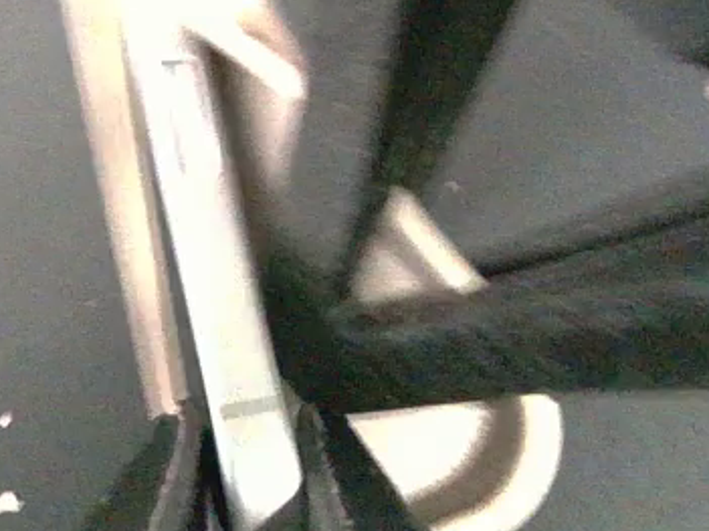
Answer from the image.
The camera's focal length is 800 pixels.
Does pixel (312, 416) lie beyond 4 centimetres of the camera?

yes

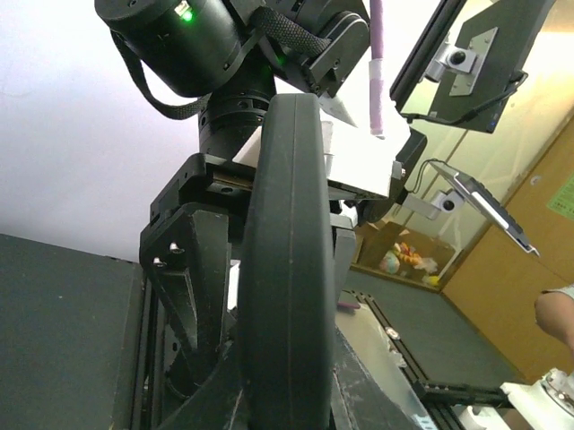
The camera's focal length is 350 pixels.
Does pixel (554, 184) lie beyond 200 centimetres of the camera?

yes

